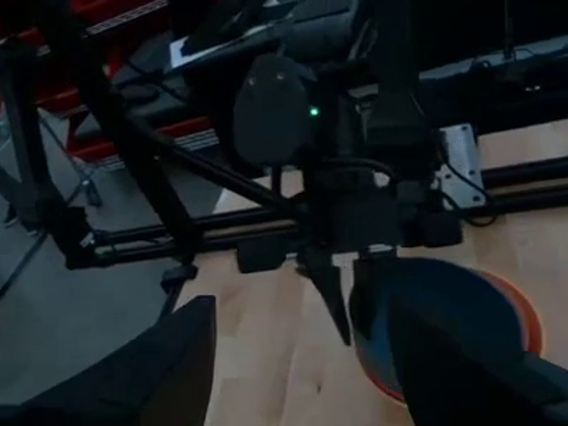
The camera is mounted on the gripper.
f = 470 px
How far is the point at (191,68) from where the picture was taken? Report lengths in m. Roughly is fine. 1.00 meters
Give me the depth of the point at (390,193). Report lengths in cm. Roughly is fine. 35 centimeters
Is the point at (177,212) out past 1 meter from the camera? no
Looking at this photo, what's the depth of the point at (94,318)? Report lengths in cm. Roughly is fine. 198 centimeters
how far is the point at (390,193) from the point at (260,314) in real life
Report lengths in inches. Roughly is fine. 13 inches
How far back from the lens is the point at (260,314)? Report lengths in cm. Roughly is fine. 62 centimeters
